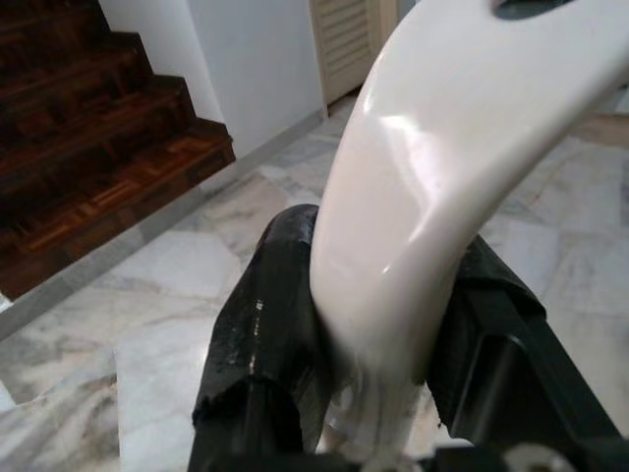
### How far apart are pixel (357,365) and pixel (603,290) in real space, point to point? Use inches. No need to be exact.
About 43 inches

### Measure pixel (565,264) to pixel (3,318), straight line. Use inches. No need to be exact.
About 60 inches

### Pixel (9,406) from pixel (355,442), distance? Use inches. No need to be exact.
About 48 inches

### Camera-wise, pixel (3,318) or pixel (603,290), which is closer?
Pixel (603,290)

### distance camera pixel (355,442)
Use inches. No need to be exact.
About 3 inches

### If you measured from the camera, would pixel (331,343) or pixel (9,406) be closer?
Pixel (331,343)

